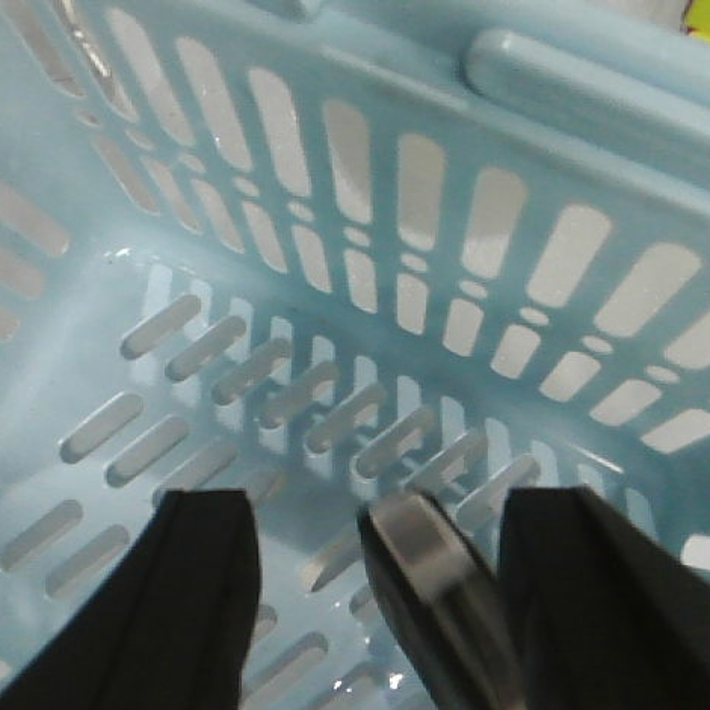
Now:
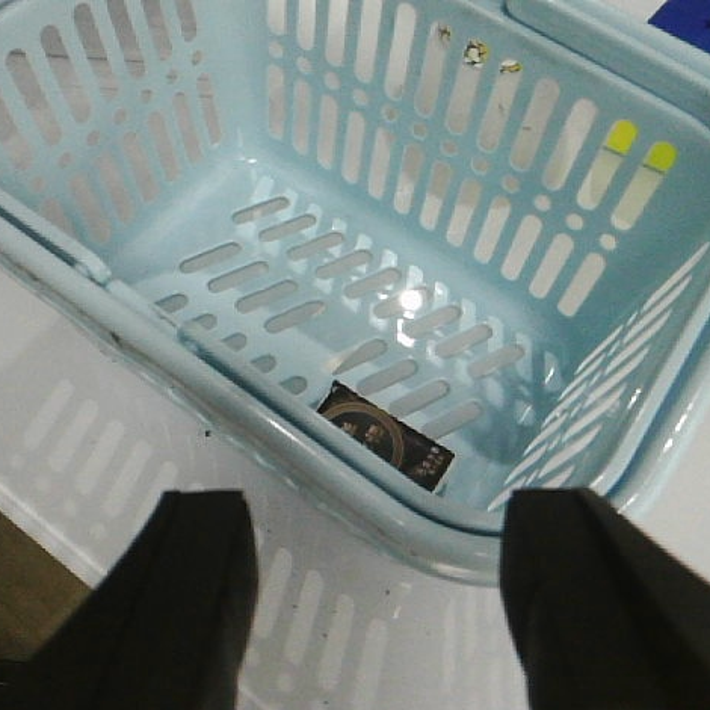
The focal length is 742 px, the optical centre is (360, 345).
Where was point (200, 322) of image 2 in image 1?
[105, 543]
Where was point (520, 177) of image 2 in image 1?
[551, 313]
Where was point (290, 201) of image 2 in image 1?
[202, 300]
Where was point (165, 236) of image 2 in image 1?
[29, 406]
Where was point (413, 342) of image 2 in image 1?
hidden
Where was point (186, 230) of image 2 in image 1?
[58, 388]
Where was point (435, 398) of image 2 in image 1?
hidden
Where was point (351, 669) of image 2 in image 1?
out of view
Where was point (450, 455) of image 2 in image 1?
out of view
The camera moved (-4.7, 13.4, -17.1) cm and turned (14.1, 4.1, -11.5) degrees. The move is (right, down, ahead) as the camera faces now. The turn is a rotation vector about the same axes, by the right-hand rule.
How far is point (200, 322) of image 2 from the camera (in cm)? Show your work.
In image 1: (105, 543)
Lens distortion: small
Without the rotation = (105, 543) rotated by (-14.1, -4.1, 11.5) degrees = (-43, 695)
Parallax in y = 695 - 322 = 373 px
Pixels from centre = 695 - 345 = 350 px
Depth = (focal length · move down - pixels from centre · move ahead) / parallax = (742 · 13.4 - 350 · (-17.1)) / 373 = (9942.8 - (-5985)) / 373 = 15927.8 / 373 = 42.7 cm
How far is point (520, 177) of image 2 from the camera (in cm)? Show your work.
In image 1: (551, 313)
Lens distortion: small
Without the rotation = (551, 313) rotated by (-14.1, -4.1, 11.5) degrees = (484, 530)
Parallax in y = 530 - 177 = 353 px
Pixels from centre = 530 - 345 = 185 px
Depth = (focal length · move down - pixels from centre · move ahead) / parallax = (742 · 13.4 - 185 · (-17.1)) / 353 = (9942.8 - (-3163.5)) / 353 = 13106.3 / 353 = 37.1 cm
